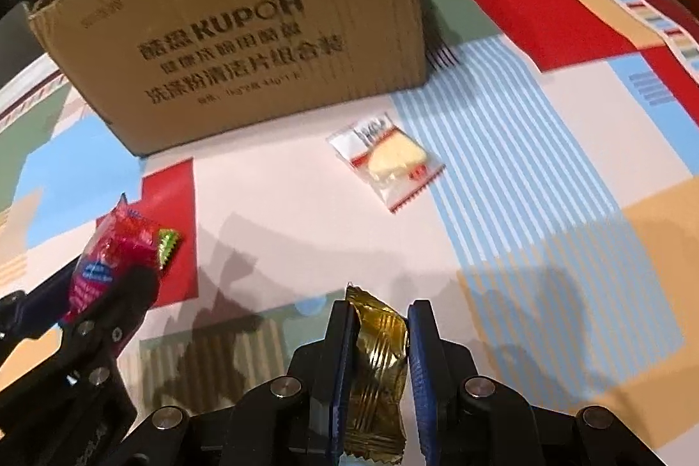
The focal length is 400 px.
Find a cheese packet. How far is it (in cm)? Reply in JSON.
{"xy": [383, 156], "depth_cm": 22.3}
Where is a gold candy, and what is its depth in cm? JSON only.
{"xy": [376, 436], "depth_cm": 10.1}
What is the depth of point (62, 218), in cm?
25.7
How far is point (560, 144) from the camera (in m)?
0.220
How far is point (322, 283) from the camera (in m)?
0.198
